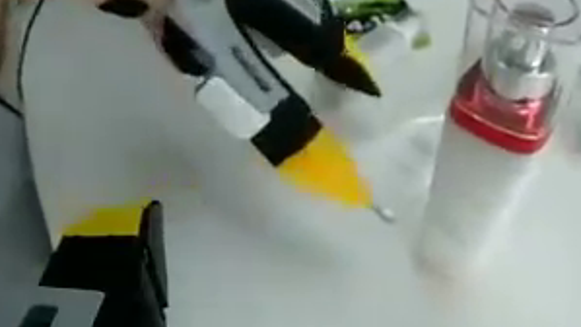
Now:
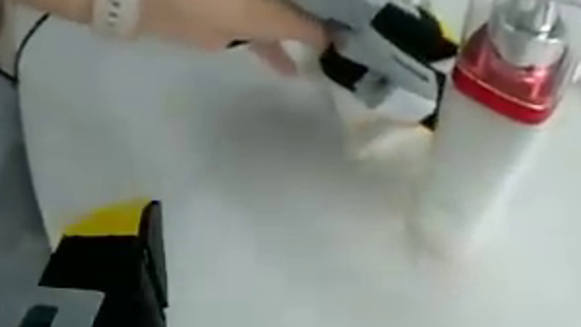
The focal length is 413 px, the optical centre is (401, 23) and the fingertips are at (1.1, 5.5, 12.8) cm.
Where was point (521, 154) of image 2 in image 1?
[518, 182]
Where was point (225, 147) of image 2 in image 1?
[227, 169]
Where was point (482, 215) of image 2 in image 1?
[483, 239]
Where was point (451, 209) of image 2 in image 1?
[452, 233]
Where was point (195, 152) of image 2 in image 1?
[197, 172]
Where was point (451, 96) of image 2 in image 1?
[449, 129]
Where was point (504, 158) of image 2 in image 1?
[501, 186]
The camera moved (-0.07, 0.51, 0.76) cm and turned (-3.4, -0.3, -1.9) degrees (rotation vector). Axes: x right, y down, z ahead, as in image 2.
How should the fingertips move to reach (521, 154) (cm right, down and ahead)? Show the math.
In image 1: (518, 182)
Lens distortion: too large to triangulate
Depth by eye ≈ 13.8 cm
Right of the camera ≈ 4.3 cm
Down from the camera ≈ 4.7 cm
From the fingertips = (right, down, depth) - fingertips = (4.3, 4.7, 13.8) - (1.1, 5.5, 12.8) = (3.2, -0.8, 1.0) cm
Is that point where the fingertips would close? maybe
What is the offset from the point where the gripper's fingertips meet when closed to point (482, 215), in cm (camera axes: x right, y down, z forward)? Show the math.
In image 1: (483, 239)
Lens distortion: too large to triangulate
Depth by eye ≈ 16.8 cm
Right of the camera ≈ 3.6 cm
Down from the camera ≈ 8.6 cm
From the fingertips = (right, down, depth) - fingertips = (3.6, 8.6, 16.8) - (1.1, 5.5, 12.8) = (2.5, 3.1, 4.0) cm
Is that point where the fingertips would close? no
